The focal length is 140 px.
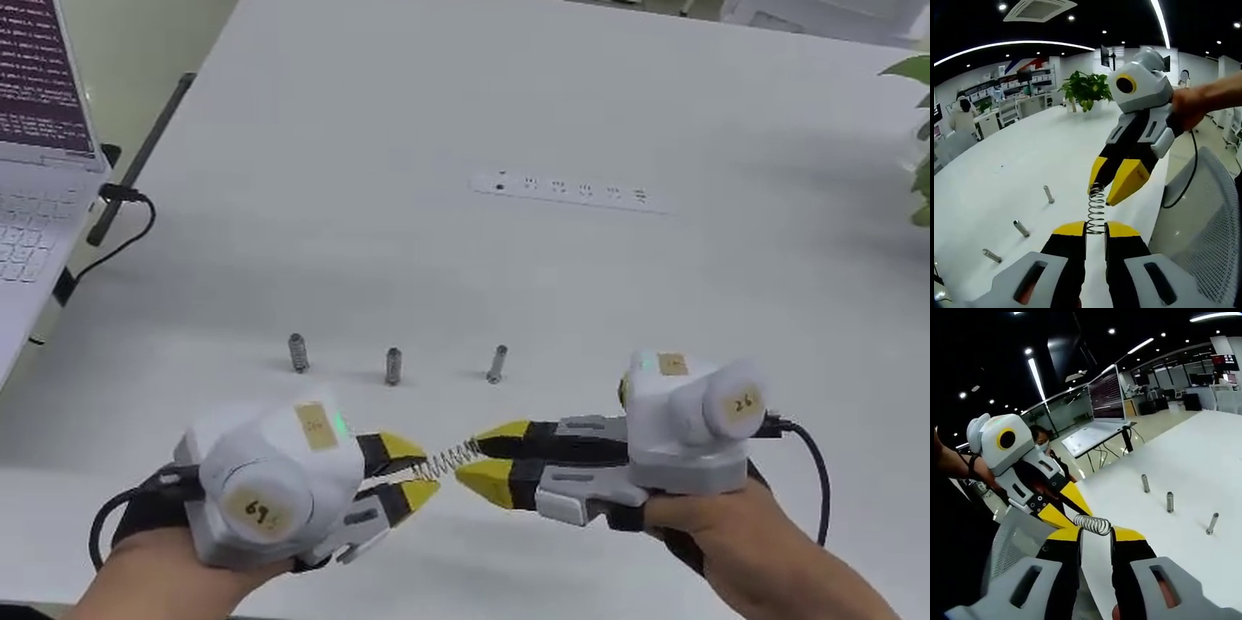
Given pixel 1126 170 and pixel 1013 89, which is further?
pixel 1013 89

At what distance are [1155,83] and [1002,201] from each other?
458 millimetres

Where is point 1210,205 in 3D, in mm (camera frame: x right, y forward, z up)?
(230, 162, -95)

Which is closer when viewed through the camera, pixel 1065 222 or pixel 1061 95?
pixel 1065 222

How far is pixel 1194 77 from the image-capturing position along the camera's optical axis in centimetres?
326.9

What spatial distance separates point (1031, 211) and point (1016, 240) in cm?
9.2

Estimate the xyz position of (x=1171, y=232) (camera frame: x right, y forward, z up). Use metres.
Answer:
(0.179, 0.215, -0.170)

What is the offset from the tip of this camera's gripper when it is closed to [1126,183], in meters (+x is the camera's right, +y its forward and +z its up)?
(0.022, 0.003, 0.037)

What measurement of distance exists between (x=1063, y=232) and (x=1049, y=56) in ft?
25.816

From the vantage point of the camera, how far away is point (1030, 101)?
2797 mm

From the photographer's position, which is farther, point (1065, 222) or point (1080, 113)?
point (1080, 113)

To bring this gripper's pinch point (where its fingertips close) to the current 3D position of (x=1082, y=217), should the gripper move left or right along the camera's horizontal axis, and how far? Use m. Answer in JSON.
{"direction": "left", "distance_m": 0.027}

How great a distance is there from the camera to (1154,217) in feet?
0.849

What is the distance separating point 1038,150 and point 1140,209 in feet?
1.581

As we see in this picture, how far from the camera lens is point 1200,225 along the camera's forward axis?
16.5 cm

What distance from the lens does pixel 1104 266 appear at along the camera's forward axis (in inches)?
7.28

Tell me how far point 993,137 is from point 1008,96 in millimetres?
4965

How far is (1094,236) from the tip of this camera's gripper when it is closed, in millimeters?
169

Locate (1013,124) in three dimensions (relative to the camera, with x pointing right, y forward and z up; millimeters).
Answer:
(-659, 1055, 268)

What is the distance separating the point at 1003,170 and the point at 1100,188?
489 millimetres

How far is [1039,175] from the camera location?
434 millimetres

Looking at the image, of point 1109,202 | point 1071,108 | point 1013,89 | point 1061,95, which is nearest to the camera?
point 1109,202

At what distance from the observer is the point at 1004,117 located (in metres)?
2.500

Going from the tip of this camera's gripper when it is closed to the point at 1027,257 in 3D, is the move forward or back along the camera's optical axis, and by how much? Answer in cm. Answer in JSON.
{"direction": "back", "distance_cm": 6.4}

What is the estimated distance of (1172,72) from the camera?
12.116 feet

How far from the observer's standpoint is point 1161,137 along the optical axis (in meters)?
0.119

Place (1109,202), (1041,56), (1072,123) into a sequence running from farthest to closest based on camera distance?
(1041,56)
(1072,123)
(1109,202)
